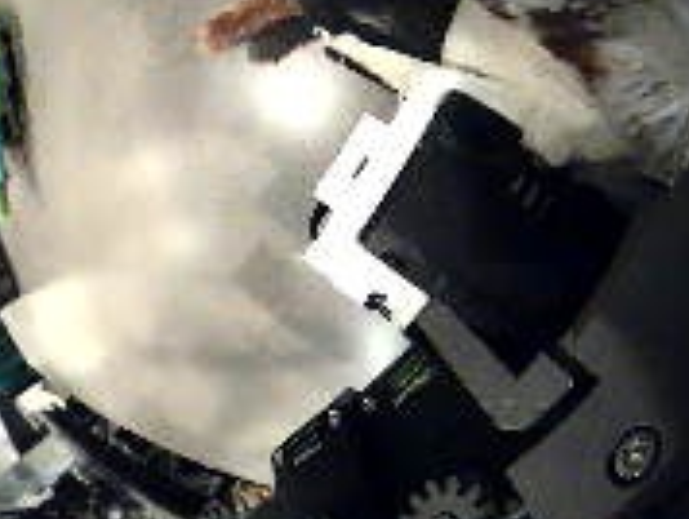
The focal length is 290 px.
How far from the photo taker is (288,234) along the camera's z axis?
0.11 meters

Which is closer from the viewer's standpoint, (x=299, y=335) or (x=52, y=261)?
(x=299, y=335)

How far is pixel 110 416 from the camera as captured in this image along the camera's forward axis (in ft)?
1.06

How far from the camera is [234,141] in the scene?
3.76 inches

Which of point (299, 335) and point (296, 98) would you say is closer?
point (296, 98)

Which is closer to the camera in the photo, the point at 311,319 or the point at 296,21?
the point at 296,21

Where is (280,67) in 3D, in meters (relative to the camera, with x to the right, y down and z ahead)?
(-0.018, -0.062, 0.080)

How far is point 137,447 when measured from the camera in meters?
0.35

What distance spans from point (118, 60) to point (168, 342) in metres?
0.17

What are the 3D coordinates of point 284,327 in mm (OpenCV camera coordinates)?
(-26, 32, 133)

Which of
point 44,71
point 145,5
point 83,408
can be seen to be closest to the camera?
point 145,5

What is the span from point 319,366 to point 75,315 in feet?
0.81

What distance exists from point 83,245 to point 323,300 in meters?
0.17

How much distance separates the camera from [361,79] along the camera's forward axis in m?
0.08

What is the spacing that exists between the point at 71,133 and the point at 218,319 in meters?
0.14

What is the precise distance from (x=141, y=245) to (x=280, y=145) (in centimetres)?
10.2

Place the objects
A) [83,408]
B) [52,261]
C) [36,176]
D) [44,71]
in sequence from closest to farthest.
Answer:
[44,71] < [36,176] < [52,261] < [83,408]

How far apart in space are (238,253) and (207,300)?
38 millimetres

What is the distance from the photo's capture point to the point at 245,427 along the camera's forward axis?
0.19m

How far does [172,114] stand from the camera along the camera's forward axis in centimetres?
9.4

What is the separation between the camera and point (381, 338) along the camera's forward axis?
12.4 cm

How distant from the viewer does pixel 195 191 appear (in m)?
0.11

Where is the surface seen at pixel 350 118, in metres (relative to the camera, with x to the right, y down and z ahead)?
(0.003, -0.043, 0.085)
